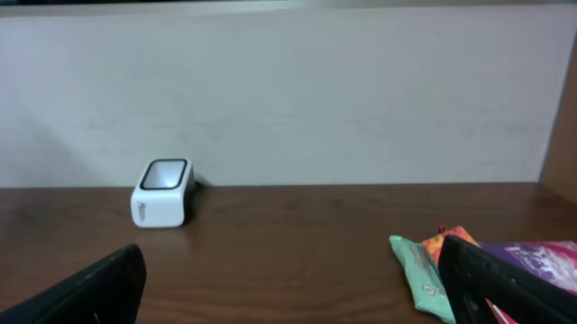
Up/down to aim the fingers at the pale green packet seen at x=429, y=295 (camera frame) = down
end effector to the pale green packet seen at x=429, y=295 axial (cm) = 16.1
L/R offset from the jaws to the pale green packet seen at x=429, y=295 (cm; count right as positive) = 15.9
